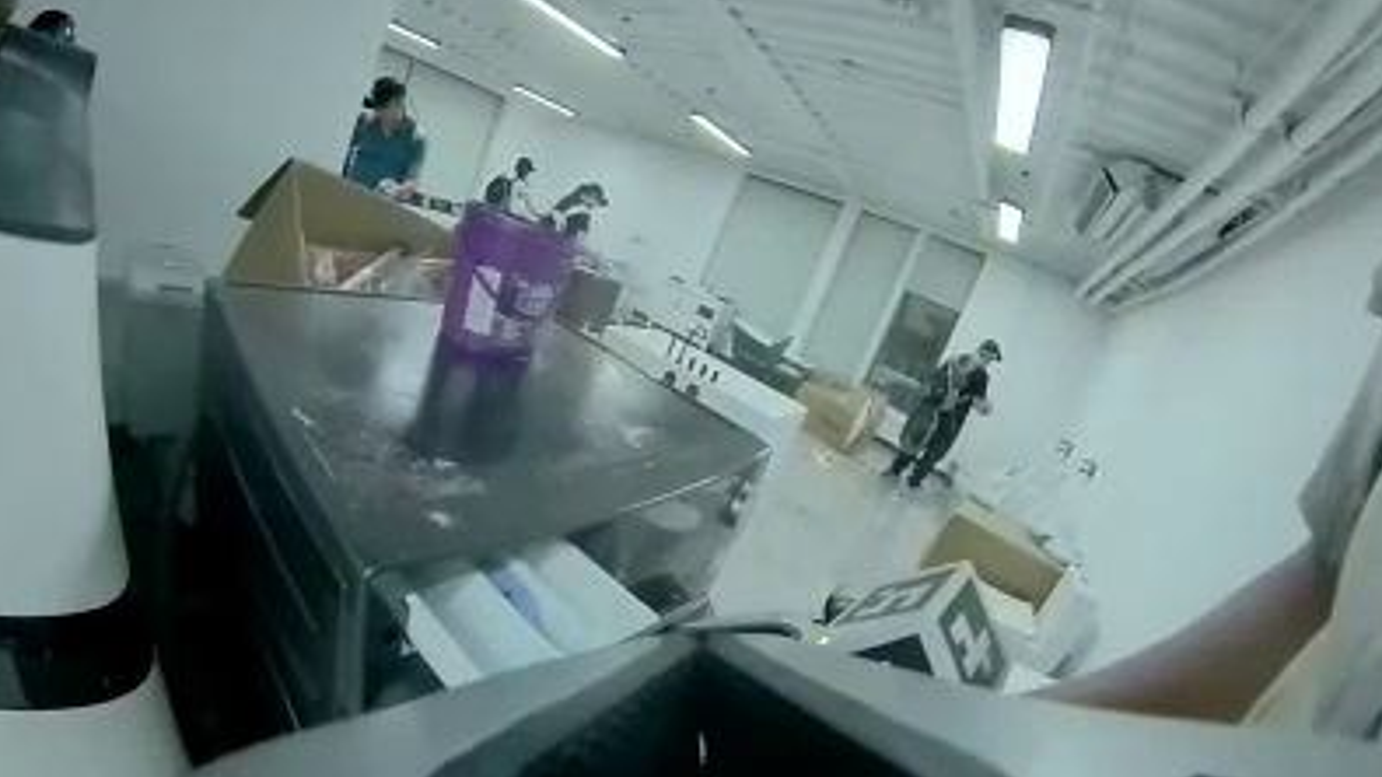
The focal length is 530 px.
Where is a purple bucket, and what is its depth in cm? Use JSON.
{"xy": [512, 267], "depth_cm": 62.5}
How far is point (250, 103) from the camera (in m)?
1.088
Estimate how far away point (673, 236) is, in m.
4.840
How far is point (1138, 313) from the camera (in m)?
3.731
